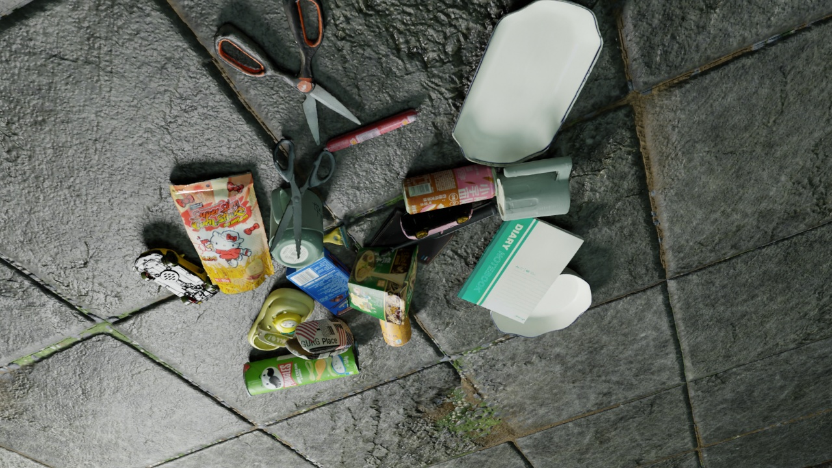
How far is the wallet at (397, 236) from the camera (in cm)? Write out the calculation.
Opposite edges: (365, 246), (454, 234)
Actual span across the view ≈ 15.7 cm
Span in pixels = √((454 - 365)² + (246 - 234)²) = 90 px
Focal length ≈ 600 px
Distance = focal length · actual span / span in pixels = 600 · 15.7 / 90 = 104.7 cm
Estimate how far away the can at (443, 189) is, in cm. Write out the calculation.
Opposite edges: (403, 197), (494, 179)
Actual span across the view ≈ 14.8 cm
Span in pixels = √((494 - 403)² + (197 - 179)²) = 93 px
Distance = focal length · actual span / span in pixels = 600 · 14.8 / 93 = 95.5 cm
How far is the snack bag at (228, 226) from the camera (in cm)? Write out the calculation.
Opposite edges: (211, 179), (238, 293)
Actual span across the view ≈ 18.8 cm
Span in pixels = √((238 - 211)² + (293 - 179)²) = 117 px
Distance = focal length · actual span / span in pixels = 600 · 18.8 / 117 = 96.4 cm
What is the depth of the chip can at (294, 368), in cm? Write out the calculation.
Opposite edges: (244, 380), (356, 358)
Actual span across the view ≈ 23.7 cm
Span in pixels = √((356 - 244)² + (380 - 358)²) = 114 px
Distance = focal length · actual span / span in pixels = 600 · 23.7 / 114 = 124.7 cm
